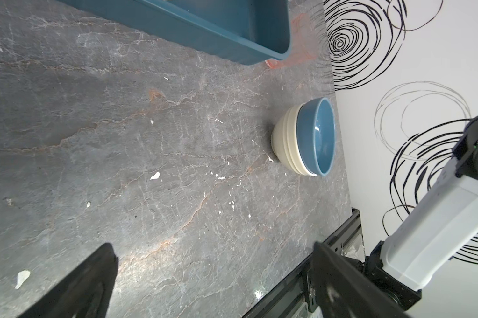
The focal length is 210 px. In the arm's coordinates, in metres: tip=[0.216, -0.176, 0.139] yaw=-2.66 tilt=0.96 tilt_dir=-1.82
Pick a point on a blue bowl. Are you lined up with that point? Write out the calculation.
Blue bowl: pixel (311, 137)
Where the gripper would land if lowered vertically: (108, 215)
Offset right in the image: about 0.235 m
Offset up in the image: about 0.080 m
Image right, in the arm's axes = (cos(yaw), sin(yaw)) = (cos(-2.66), sin(-2.66)) = (-0.886, -0.463)
Image up, in the arm's axes = (-sin(yaw), cos(yaw)) = (0.463, -0.886)
Move = offset right * image right + offset up * image up = 0.235 * (-0.886, -0.463) + 0.080 * (0.463, -0.886) = (-0.171, -0.180) m
Target = tip + move = (0.216, -0.176) + (-0.171, -0.180) = (0.045, -0.356) m
Distance to move = sqrt((-0.171)^2 + (-0.180)^2) = 0.248 m
Lined up (within 0.02 m)? 0.248 >= 0.02, so no
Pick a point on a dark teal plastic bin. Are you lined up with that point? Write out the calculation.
Dark teal plastic bin: pixel (228, 19)
Where the gripper would land if lowered vertically: (108, 215)
Offset right in the image: about 0.154 m
Offset up in the image: about 0.257 m
Image right, in the arm's axes = (cos(yaw), sin(yaw)) = (cos(-2.66), sin(-2.66)) = (-0.886, -0.463)
Image up, in the arm's axes = (-sin(yaw), cos(yaw)) = (0.463, -0.886)
Move = offset right * image right + offset up * image up = 0.154 * (-0.886, -0.463) + 0.257 * (0.463, -0.886) = (-0.017, -0.299) m
Target = tip + move = (0.216, -0.176) + (-0.017, -0.299) = (0.199, -0.475) m
Distance to move = sqrt((-0.017)^2 + (-0.299)^2) = 0.299 m
Lined up (within 0.02 m)? 0.299 >= 0.02, so no
